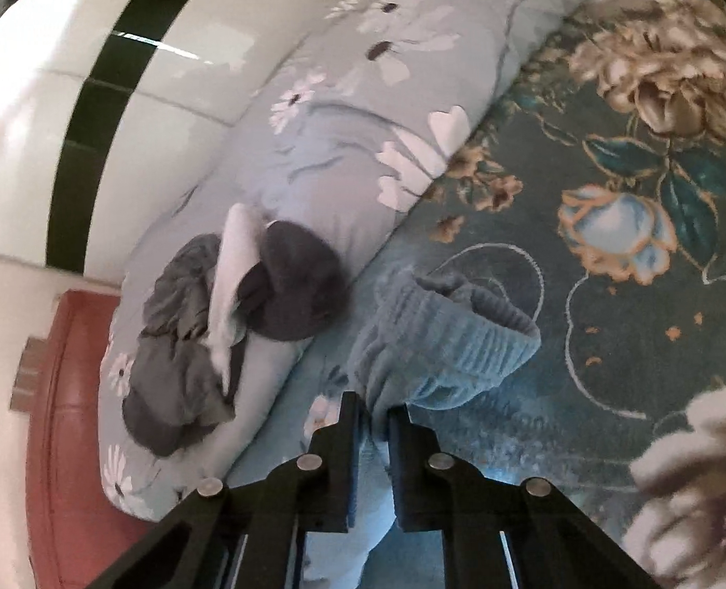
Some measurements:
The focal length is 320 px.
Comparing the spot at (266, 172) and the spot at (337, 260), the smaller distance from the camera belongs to the spot at (337, 260).
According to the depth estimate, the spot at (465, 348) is 0.112 m from the camera.
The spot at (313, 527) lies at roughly 0.059 m from the camera.
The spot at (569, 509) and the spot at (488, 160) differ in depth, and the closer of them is the spot at (569, 509).
